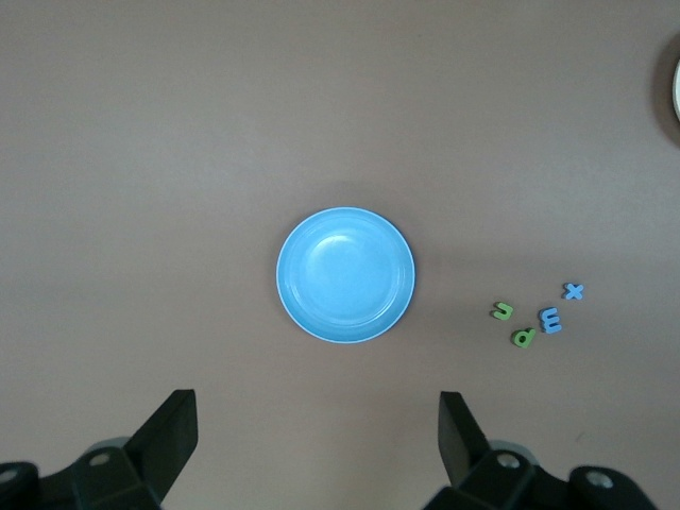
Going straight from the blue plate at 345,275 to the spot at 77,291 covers 41.5 cm.
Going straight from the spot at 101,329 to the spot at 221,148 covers 33.9 cm.
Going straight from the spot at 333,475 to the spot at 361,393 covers 14.7 cm.
